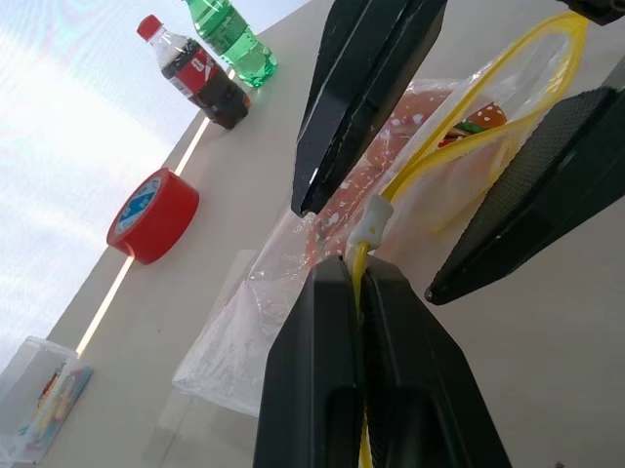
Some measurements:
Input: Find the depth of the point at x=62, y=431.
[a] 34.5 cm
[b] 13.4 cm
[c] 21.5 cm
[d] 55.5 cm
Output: a
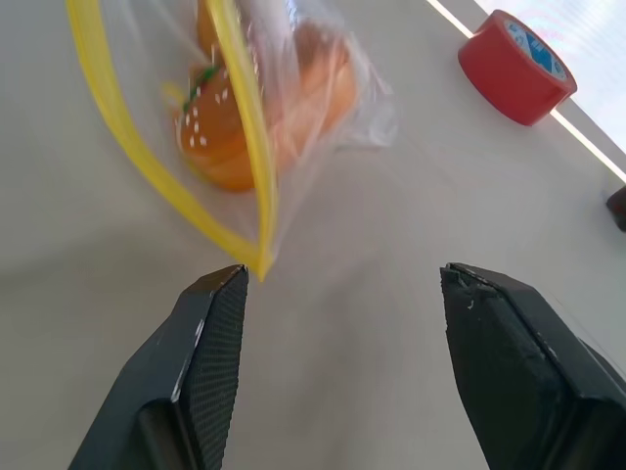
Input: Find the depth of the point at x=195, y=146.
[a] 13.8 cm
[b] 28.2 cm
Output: a
